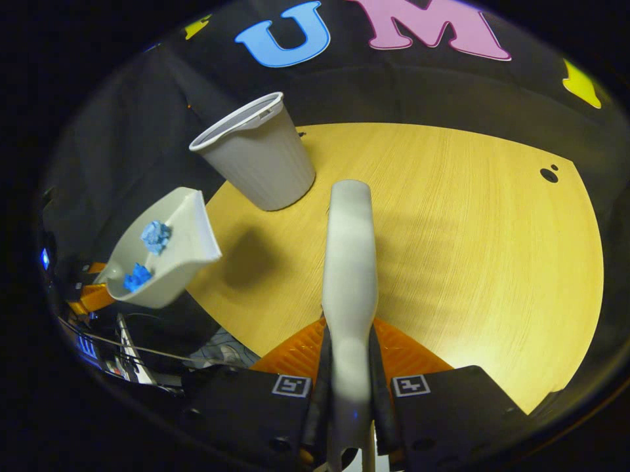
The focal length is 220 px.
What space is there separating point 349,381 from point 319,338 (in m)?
0.037

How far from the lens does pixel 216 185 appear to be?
0.742 metres

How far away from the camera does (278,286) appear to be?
35.0 cm

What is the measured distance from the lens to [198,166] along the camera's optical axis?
0.713 metres

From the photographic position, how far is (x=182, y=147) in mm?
662

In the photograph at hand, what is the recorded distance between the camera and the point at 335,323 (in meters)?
0.108

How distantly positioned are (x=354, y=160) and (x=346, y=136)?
120mm

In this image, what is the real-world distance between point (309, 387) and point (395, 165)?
425mm

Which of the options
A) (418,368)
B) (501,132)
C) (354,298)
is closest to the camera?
(418,368)

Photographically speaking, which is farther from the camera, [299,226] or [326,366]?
[299,226]

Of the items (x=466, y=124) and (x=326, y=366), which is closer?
(x=326, y=366)

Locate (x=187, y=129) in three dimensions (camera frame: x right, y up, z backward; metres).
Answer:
(-0.526, 0.473, -0.609)

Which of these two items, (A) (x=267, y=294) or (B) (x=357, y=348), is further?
(A) (x=267, y=294)

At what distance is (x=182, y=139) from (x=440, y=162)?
0.898 metres

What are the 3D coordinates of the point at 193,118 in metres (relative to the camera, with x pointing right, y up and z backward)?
(-0.490, 0.507, -0.583)

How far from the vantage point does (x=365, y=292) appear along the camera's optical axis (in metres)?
0.114

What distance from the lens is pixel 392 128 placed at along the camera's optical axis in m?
0.443

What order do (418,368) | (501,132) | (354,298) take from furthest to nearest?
(501,132) → (354,298) → (418,368)

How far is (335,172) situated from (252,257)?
0.264 metres

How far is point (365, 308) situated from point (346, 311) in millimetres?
11

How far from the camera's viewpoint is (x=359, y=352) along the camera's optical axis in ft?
0.311

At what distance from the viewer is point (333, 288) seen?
117mm

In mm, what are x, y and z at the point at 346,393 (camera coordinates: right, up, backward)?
(12, -89, -76)
